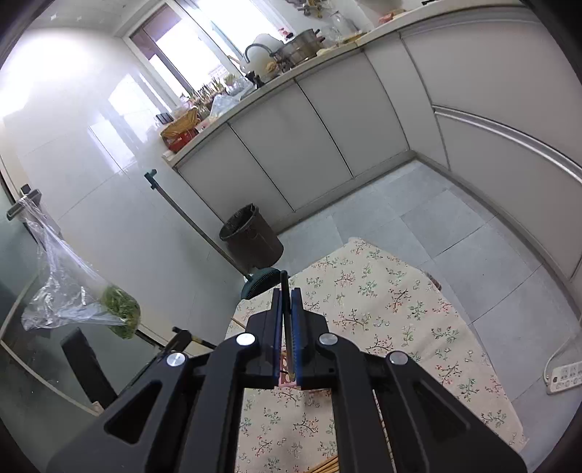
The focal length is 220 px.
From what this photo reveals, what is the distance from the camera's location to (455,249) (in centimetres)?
65.3

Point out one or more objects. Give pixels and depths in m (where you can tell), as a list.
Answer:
- thin black chopstick [286,287]
- power strip [566,374]
- floral tablecloth [381,309]: 0.425 m

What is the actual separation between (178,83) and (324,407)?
2.176 metres

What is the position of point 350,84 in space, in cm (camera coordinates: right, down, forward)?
(32.0, -79.0, 90.3)

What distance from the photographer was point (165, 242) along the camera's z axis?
84.5 cm

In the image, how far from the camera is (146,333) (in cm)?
46.6

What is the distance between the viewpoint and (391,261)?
515mm

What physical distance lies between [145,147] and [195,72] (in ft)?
3.149

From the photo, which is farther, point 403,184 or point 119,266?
point 403,184

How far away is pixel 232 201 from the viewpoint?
1276 millimetres

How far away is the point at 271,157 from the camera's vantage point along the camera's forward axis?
3.724ft

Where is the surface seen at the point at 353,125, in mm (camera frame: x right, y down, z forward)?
(354, -610, 1040)

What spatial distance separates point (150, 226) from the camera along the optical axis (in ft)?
2.616

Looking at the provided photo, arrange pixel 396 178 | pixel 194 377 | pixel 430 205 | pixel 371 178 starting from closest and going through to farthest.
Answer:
pixel 194 377
pixel 430 205
pixel 396 178
pixel 371 178

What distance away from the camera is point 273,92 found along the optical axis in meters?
0.930

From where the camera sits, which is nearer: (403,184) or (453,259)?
(453,259)

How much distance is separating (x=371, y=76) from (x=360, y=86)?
9.3cm

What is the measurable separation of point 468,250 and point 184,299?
1094 millimetres
